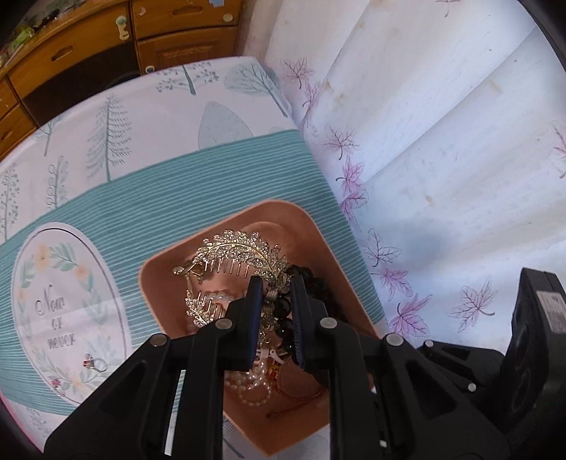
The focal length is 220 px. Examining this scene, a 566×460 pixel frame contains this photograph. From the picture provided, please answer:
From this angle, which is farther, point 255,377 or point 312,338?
point 255,377

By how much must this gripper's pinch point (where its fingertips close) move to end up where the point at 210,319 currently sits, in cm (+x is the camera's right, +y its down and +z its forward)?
(-5.1, 4.0, 1.9)

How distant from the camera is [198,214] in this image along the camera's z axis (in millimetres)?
183

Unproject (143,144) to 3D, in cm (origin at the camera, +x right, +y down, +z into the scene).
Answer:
(-14.1, -8.2, 18.6)

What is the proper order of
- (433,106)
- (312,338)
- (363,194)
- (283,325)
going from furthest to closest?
(363,194), (433,106), (283,325), (312,338)

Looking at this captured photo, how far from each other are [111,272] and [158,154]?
12.3 cm

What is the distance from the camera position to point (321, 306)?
0.10 metres

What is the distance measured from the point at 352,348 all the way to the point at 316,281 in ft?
0.36

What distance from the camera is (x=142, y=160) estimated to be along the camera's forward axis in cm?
18.2

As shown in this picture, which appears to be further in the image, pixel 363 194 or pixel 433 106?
pixel 363 194

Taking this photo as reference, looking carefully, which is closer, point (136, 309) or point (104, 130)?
point (136, 309)

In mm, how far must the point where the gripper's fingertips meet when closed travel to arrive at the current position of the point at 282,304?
20

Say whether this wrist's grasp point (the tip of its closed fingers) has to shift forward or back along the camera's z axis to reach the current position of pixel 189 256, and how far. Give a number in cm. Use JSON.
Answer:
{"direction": "forward", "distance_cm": 2.0}

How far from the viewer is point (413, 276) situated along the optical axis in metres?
0.32

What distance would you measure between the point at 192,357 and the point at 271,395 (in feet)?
0.46

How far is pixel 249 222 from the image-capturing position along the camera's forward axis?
17.8 cm

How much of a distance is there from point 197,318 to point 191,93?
249 mm

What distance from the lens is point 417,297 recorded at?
32.5 centimetres

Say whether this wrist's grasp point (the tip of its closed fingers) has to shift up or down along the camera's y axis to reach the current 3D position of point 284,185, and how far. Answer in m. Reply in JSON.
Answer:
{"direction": "up", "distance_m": 0.071}

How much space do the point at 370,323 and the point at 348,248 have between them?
0.08m

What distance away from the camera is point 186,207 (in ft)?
0.59

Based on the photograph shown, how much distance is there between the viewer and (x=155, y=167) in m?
0.18

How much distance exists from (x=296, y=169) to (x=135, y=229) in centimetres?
16.8

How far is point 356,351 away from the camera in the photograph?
0.202ft

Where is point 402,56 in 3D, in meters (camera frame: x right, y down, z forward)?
(0.164, -0.218, 0.186)

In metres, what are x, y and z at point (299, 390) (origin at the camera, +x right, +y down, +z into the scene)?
(0.020, 0.151, 0.152)

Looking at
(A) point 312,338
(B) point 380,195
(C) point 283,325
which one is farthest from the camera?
(B) point 380,195
